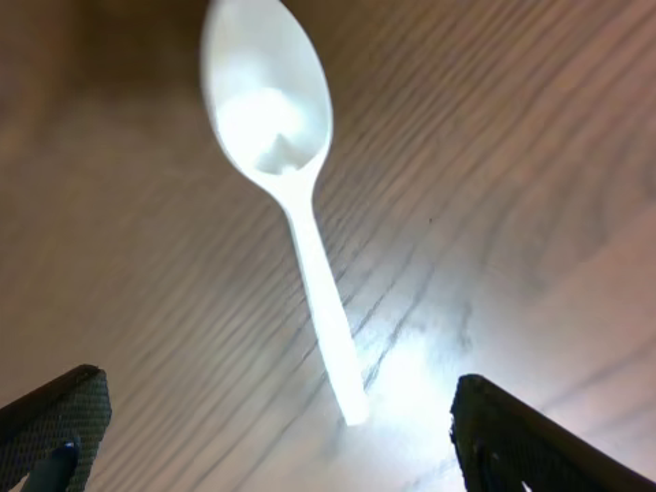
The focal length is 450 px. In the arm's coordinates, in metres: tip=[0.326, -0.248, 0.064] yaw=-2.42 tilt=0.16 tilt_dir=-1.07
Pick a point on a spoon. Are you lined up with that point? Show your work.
Spoon: at (264, 84)
Spot straight below the gripper: (271, 285)
Error right in the picture ≈ -0.002 m
Error up in the picture ≈ 0.070 m
Picture right, in the arm's axes = (cos(yaw), sin(yaw)) = (cos(-2.42), sin(-2.42)) = (-0.751, -0.661)
Picture up, in the arm's axes = (-sin(yaw), cos(yaw)) = (0.661, -0.751)
Move = error right · picture right + error up · picture up = -0.002 · (-0.751, -0.661) + 0.070 · (0.661, -0.751) = (0.048, -0.051) m
Goal = tip + move = (0.326, -0.248) + (0.048, -0.051) = (0.374, -0.299) m
Length of the move = √(0.048² + (-0.051)²) = 0.070 m
Lined up (within 0.02 m)? 0.070 ≥ 0.02, so no
